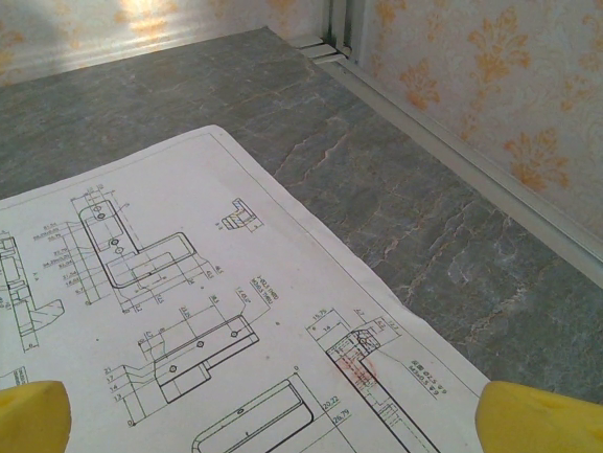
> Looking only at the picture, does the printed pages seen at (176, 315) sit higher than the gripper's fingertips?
Yes.
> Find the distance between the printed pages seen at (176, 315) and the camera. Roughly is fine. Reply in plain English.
That's 196 millimeters.
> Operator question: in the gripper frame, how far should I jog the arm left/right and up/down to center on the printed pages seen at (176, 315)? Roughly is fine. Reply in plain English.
Shift 47 millimeters to the left and 43 millimeters down.
